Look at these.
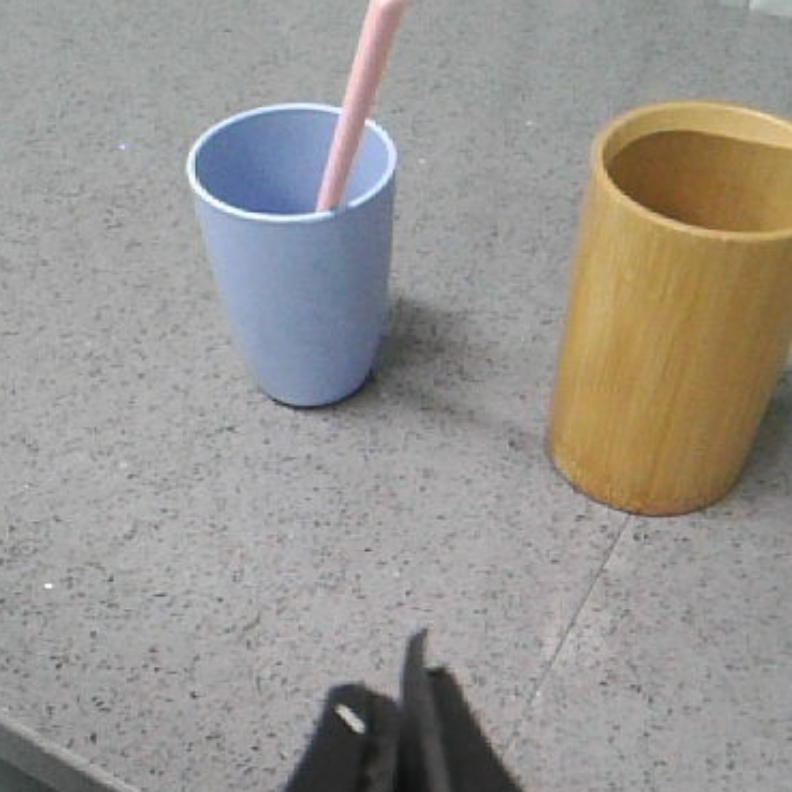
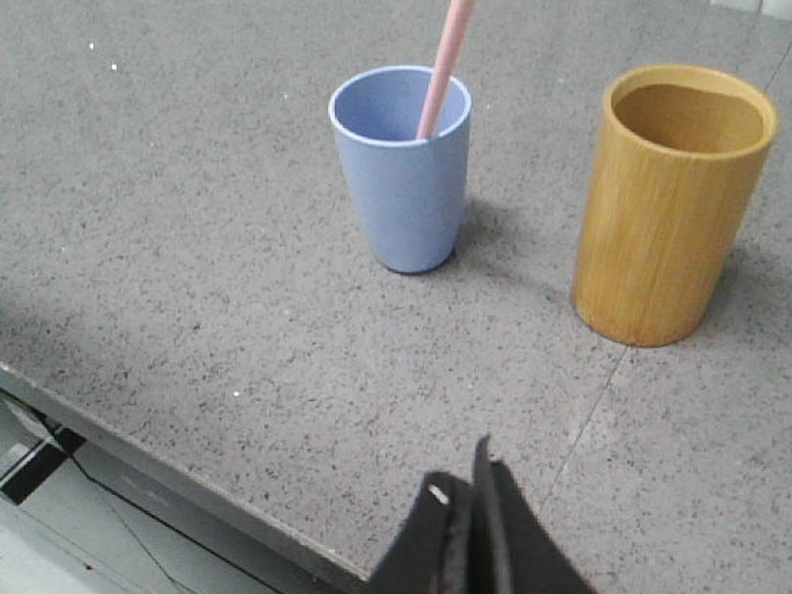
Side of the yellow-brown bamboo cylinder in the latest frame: right.
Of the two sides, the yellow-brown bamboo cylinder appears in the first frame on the right.
